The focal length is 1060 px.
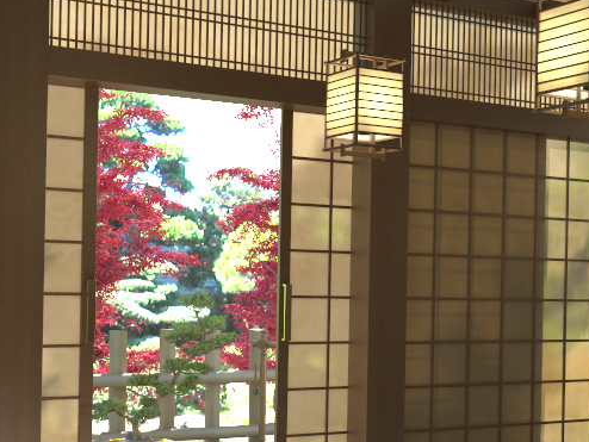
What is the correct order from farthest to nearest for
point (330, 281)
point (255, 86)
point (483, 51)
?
point (483, 51)
point (330, 281)
point (255, 86)

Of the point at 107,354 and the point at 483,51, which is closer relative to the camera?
the point at 483,51

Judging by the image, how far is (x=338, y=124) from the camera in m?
4.06

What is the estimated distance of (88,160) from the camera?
16.8 feet

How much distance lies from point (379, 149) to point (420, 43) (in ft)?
2.37

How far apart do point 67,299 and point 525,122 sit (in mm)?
2918

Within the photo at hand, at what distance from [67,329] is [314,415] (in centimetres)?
148

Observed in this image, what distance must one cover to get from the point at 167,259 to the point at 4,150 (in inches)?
150

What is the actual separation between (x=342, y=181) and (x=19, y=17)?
1979mm

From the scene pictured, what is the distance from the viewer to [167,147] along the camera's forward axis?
12.0 meters

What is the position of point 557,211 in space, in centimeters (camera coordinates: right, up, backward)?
(162, 6, -653)

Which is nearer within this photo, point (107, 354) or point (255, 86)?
point (255, 86)

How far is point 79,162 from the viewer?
5118 mm

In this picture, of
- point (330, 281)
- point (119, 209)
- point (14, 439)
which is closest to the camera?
point (14, 439)

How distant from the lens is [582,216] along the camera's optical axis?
6636 millimetres

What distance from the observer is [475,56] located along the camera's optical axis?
20.5 feet

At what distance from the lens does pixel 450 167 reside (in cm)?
612

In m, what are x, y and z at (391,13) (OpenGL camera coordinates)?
(0.53, 1.13, -5.84)

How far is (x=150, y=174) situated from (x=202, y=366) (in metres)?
4.76

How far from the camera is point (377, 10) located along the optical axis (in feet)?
19.0

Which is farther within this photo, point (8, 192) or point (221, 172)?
point (221, 172)

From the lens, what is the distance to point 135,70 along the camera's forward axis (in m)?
5.07

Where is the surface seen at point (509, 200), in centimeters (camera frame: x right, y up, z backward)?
(128, 12, -634)
